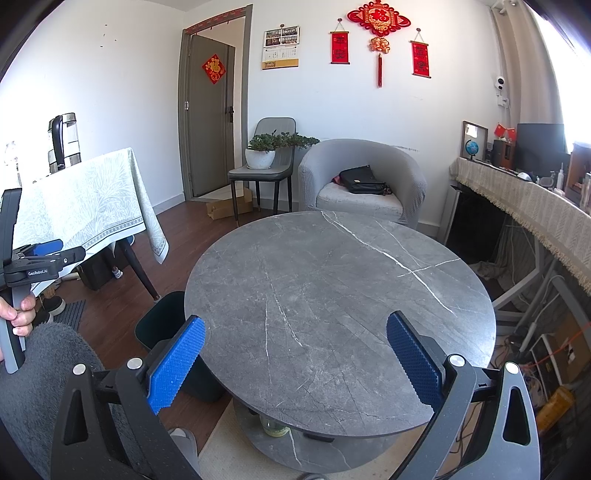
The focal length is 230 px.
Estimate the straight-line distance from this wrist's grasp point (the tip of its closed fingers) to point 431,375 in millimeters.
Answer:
84

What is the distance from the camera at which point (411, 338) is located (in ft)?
0.268

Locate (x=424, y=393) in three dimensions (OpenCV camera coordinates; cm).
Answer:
(5.0, 5.5, 6.3)

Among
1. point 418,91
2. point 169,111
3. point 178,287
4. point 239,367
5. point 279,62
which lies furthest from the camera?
point 169,111

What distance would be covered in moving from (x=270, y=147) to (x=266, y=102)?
0.630 m

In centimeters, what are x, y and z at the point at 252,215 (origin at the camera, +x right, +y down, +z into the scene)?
(-36.0, -28.2, 190.2)

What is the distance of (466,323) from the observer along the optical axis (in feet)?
0.735

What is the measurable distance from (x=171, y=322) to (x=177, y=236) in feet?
3.688

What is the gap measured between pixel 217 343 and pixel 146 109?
2.323 metres

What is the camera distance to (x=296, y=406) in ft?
0.514

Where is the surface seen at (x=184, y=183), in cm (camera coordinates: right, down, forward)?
(-125.1, -73.5, 227.0)

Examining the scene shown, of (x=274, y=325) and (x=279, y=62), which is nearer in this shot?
(x=274, y=325)

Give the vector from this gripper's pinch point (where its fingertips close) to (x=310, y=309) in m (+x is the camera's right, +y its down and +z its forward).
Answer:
(0.017, 0.035, 0.133)

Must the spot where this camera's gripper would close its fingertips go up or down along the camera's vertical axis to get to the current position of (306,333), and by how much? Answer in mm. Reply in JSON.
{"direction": "down", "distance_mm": 54}

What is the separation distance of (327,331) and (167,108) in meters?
2.505

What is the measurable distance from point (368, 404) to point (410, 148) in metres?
1.743

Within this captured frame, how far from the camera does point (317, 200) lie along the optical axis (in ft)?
3.986

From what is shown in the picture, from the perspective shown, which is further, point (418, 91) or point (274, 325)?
point (418, 91)

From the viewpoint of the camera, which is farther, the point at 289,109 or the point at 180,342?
the point at 289,109

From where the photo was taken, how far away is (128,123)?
138.0 centimetres

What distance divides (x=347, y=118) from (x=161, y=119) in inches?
69.50

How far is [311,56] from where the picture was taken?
1.293 meters

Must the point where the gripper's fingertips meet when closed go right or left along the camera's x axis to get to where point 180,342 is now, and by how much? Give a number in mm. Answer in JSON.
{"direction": "left", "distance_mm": 50}

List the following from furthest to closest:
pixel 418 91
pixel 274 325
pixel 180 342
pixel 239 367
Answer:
pixel 418 91
pixel 274 325
pixel 239 367
pixel 180 342

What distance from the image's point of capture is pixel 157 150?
1.807m

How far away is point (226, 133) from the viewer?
101.82 inches

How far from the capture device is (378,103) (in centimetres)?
134.2
